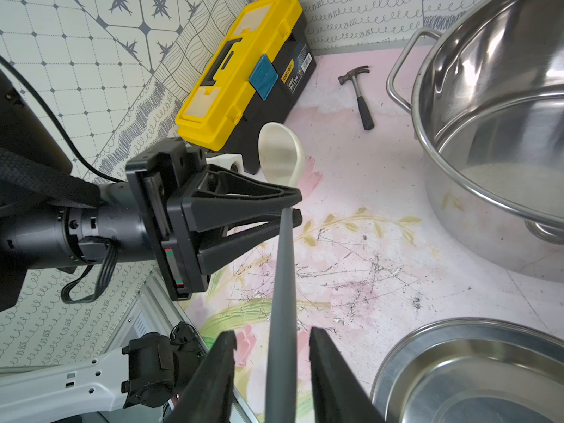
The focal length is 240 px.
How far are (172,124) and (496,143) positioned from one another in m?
0.63

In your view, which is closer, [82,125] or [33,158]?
[33,158]

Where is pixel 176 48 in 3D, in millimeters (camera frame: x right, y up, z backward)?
(-245, 352, -527)

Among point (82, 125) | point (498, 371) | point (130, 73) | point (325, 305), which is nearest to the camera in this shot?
point (498, 371)

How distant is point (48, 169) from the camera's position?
0.13m

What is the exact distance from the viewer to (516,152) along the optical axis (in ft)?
1.11

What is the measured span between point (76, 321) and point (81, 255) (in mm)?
583

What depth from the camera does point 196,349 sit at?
46.3 cm

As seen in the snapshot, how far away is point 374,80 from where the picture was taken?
1.686 feet

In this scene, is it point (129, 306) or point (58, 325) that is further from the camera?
point (129, 306)

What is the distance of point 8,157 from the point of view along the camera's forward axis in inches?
4.42

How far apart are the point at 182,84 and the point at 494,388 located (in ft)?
2.36

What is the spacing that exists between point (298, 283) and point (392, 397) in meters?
0.19

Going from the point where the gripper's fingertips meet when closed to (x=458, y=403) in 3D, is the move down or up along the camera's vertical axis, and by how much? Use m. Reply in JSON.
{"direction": "down", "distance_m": 0.145}

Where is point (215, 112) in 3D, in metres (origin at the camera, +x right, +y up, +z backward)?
(-0.131, 0.181, -0.453)

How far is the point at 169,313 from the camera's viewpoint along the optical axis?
21.88 inches

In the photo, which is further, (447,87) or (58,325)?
(58,325)

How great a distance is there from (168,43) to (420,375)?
71.7 centimetres

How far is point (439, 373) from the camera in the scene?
290 mm

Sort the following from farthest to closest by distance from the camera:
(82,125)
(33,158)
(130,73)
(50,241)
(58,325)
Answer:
1. (58,325)
2. (130,73)
3. (82,125)
4. (50,241)
5. (33,158)

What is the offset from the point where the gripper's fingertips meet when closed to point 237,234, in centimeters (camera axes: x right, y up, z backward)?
(-2.7, 3.4, -7.0)

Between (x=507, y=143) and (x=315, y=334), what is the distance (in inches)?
16.44

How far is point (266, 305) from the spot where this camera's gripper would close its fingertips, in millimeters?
363

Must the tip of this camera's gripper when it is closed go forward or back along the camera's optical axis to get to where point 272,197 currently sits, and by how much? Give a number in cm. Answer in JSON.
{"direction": "forward", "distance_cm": 7.2}

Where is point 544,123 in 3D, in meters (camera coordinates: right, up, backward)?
(0.350, 0.109, -0.334)

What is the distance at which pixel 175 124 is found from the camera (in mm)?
574

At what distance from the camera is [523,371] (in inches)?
10.29
